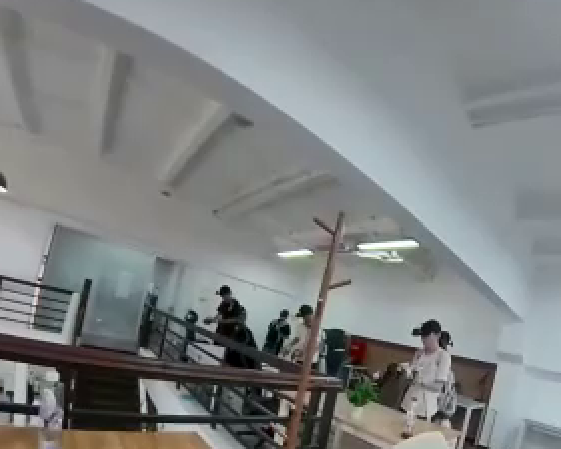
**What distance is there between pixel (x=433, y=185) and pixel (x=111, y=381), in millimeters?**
5054 millimeters

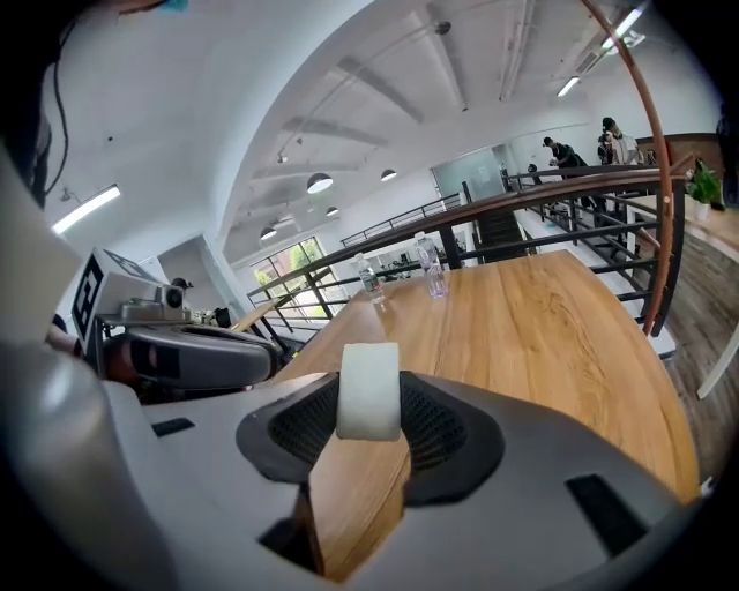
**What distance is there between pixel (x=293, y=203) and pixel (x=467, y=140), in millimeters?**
5324 millimeters

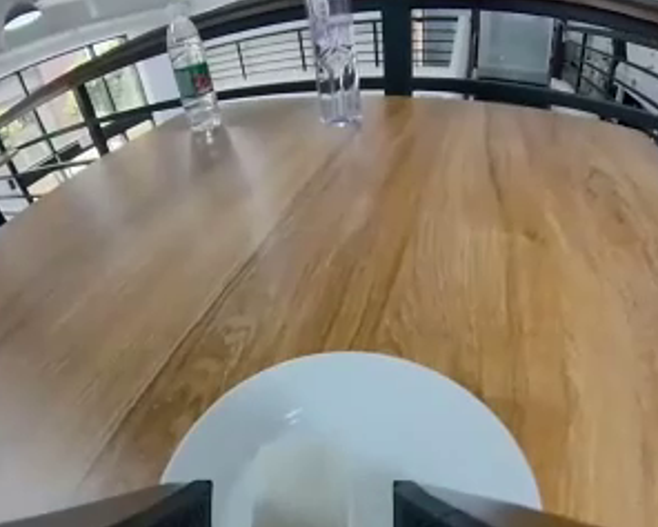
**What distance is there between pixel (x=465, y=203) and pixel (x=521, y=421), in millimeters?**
184 millimeters

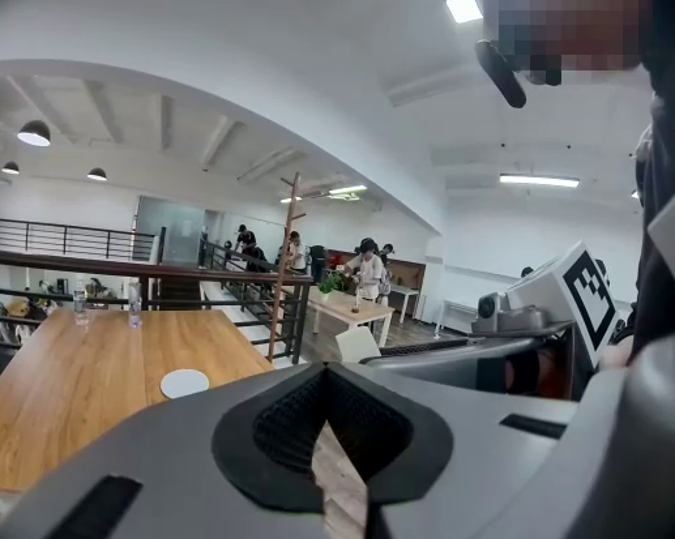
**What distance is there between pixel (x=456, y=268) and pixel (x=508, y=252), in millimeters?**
1036 millimeters

